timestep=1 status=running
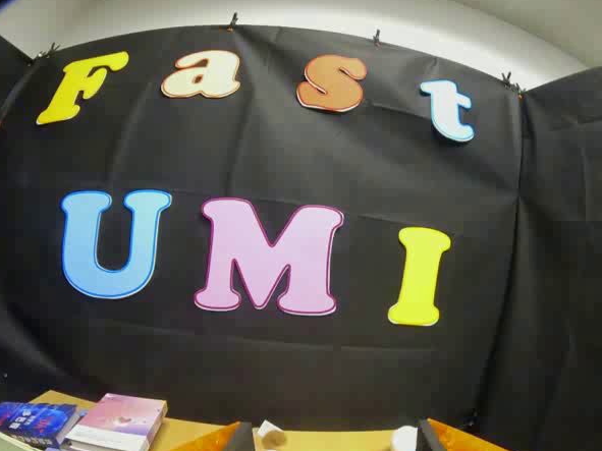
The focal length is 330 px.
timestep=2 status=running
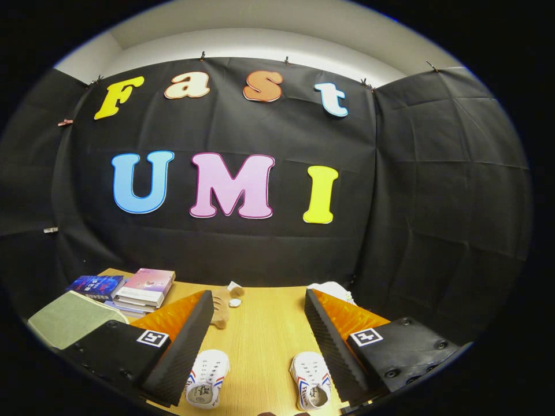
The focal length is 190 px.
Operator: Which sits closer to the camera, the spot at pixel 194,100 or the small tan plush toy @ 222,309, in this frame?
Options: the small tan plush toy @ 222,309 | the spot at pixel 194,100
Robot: the small tan plush toy @ 222,309
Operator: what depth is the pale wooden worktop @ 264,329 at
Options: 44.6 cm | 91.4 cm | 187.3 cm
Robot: 44.6 cm
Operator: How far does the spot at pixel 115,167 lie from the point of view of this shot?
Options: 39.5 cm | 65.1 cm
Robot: 65.1 cm
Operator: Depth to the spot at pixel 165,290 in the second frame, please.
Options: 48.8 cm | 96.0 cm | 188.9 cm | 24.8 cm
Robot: 48.8 cm
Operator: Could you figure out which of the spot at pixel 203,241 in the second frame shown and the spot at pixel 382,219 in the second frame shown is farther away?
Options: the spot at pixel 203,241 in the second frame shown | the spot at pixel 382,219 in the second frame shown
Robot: the spot at pixel 382,219 in the second frame shown
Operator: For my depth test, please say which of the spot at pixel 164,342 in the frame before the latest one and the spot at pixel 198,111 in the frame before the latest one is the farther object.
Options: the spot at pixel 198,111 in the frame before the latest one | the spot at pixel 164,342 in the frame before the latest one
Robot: the spot at pixel 198,111 in the frame before the latest one
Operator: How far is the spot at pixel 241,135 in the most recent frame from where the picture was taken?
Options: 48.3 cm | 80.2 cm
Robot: 80.2 cm
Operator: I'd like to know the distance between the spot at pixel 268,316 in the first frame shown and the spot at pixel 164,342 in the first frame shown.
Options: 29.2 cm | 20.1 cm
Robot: 29.2 cm
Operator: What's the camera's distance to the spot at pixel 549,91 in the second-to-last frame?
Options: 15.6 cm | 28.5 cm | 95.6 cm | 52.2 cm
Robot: 95.6 cm
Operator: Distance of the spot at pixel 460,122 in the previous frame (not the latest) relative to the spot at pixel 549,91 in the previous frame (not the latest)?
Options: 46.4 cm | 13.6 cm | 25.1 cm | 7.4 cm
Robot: 46.4 cm
